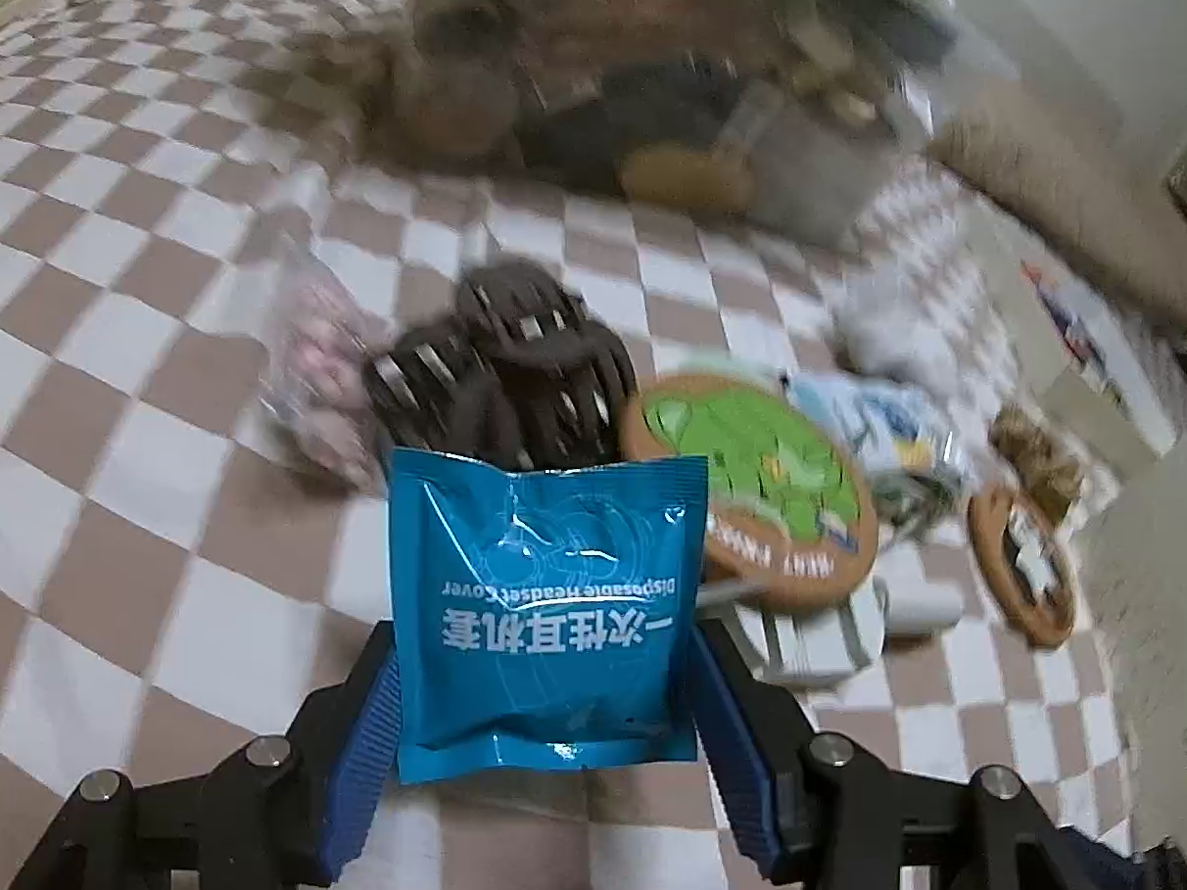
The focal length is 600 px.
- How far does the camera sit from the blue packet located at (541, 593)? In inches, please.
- 4.2 in, roughly.
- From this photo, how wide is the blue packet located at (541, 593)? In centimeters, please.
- It's about 5.6 cm across.
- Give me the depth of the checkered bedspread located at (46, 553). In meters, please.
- Depth: 0.120 m.
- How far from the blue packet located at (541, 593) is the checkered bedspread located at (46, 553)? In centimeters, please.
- Approximately 13.3 cm.
